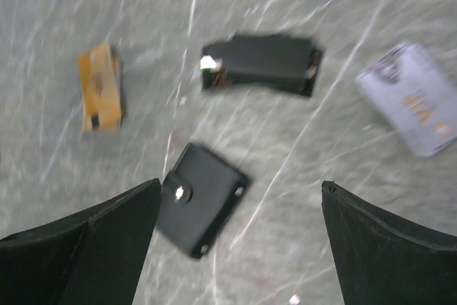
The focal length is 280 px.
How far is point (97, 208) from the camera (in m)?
0.10
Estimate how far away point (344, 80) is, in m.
0.27
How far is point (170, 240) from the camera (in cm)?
29.7
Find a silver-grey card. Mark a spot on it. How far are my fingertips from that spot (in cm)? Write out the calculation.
Where the fingertips would meet: pixel (238, 185), depth ~ 14.9 cm
Silver-grey card: pixel (419, 98), depth ~ 23.6 cm
Ahead = object depth - fingertip depth = 23.6 - 14.9 = 8.7 cm
Right of the fingertips ~ 15.3 cm
Down from the fingertips ~ -6.4 cm
Distance = sqrt(ahead**2 + right**2 + down**2) = sqrt(8.7**2 + 15.3**2 + (-6.4)**2) = 18.7 cm
